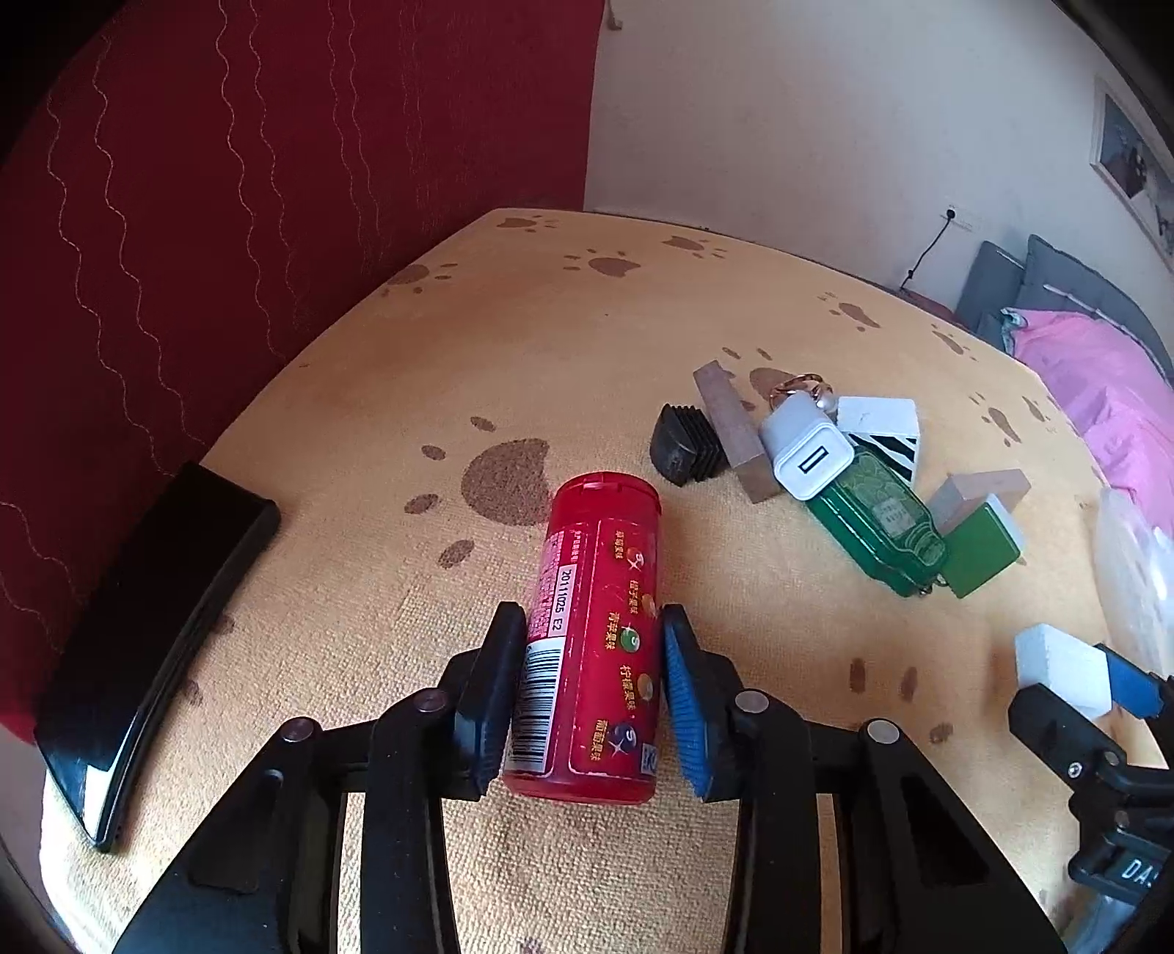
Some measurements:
**Across, is the red can bigger than 5 cm?**
no

**From this vantage point, how far off is the red can?**
In this image, the depth of the red can is roughly 10.0 cm.

